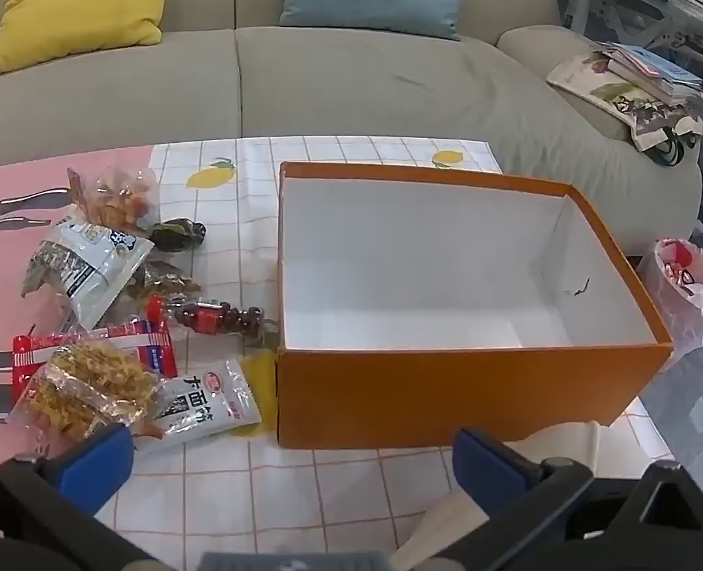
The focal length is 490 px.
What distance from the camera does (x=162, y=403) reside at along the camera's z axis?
0.339 m

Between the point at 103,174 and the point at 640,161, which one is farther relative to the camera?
the point at 640,161

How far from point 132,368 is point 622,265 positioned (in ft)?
1.312

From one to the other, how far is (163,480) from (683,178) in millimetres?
1108

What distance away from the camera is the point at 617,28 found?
1268mm

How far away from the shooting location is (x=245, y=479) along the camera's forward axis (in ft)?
1.065

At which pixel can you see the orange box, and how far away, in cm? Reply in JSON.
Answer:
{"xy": [468, 396], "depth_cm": 31.5}

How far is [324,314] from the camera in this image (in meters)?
0.451

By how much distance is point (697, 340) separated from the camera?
2.584ft

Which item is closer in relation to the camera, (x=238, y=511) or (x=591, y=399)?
(x=238, y=511)

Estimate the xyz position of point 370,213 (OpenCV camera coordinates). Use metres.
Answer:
(0.018, -0.068, 0.466)

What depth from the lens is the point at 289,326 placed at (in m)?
0.435

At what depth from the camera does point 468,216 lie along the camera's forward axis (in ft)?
1.557

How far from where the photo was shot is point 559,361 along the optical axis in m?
0.302

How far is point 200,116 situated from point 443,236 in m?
0.463

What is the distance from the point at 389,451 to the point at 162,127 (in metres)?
0.597

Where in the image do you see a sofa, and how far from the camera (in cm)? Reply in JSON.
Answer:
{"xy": [236, 83], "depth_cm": 83.8}

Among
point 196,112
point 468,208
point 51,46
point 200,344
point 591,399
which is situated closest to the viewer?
point 591,399

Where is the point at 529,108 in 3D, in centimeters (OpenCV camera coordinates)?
(34.8, -34.1, 87.7)
